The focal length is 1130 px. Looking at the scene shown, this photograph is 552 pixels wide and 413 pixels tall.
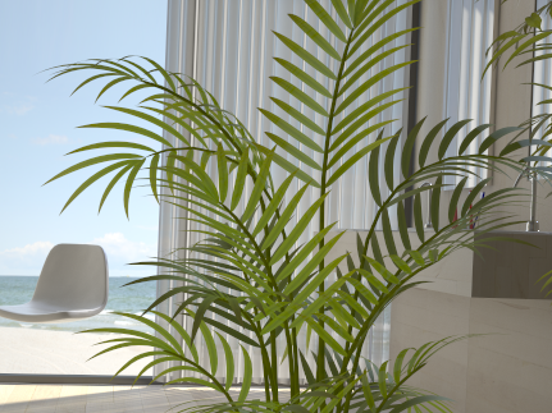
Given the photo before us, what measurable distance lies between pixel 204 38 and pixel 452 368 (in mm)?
2024

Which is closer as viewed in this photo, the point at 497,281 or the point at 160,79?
the point at 497,281

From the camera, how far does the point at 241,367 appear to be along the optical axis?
546 centimetres

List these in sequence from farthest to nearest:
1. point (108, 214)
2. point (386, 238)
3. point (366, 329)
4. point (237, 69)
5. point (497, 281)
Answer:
point (108, 214) → point (237, 69) → point (497, 281) → point (386, 238) → point (366, 329)

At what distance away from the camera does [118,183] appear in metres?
15.6

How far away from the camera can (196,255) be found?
5388 millimetres

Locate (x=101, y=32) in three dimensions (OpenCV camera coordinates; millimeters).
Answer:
(-2363, -2365, 15679)

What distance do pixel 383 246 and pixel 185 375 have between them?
1767mm

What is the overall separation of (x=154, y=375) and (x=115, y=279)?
10350 millimetres

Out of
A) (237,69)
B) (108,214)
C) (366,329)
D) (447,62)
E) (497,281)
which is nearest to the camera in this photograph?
(366,329)

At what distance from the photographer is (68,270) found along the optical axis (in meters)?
5.15

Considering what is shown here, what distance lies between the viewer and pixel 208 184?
161 cm

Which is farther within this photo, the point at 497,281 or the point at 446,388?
the point at 446,388

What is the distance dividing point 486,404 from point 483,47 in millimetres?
1481

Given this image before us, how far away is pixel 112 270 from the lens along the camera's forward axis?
15605 millimetres

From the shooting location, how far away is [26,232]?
50.7ft

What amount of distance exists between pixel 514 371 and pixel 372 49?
7.51 ft

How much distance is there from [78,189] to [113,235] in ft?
45.0

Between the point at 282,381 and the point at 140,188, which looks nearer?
the point at 282,381

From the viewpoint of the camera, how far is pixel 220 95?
5.41m

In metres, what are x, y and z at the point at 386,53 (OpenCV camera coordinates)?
(0.17, -0.24, 1.75)

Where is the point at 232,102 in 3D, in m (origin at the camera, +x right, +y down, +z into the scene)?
(-0.21, -0.49, 5.43)

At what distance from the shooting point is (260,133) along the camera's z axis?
5.49 m
